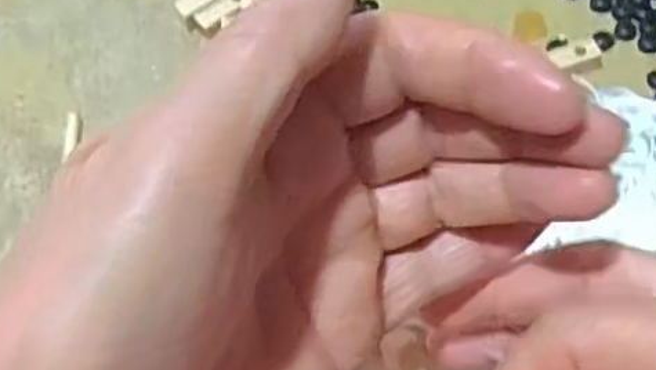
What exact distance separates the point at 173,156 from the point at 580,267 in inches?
4.52

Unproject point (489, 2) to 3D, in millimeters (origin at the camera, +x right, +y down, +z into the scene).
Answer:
(76, -85, 411)

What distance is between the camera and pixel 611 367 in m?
0.19

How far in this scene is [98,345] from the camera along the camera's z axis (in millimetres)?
148

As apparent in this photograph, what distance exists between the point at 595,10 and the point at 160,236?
0.31 m

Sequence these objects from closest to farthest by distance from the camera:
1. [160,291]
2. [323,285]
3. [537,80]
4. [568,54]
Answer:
[160,291]
[537,80]
[323,285]
[568,54]

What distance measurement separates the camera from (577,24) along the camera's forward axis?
0.40 m

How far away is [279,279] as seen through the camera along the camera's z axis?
7.76 inches

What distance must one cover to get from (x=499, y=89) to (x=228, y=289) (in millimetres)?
68

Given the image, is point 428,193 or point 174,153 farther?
point 428,193

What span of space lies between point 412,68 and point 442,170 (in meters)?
0.03

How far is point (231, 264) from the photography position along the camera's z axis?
0.526 feet

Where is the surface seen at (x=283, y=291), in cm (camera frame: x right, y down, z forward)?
(-1.0, 2.3, 19.8)

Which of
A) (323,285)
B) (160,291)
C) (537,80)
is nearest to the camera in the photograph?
(160,291)

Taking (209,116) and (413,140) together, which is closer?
(209,116)

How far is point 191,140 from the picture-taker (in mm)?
156

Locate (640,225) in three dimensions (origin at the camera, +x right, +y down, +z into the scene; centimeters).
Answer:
(11.2, 1.5, 31.8)

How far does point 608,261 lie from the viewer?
0.22 m

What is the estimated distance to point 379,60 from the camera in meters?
0.19

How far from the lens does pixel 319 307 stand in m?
0.20

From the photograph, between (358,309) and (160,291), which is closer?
(160,291)
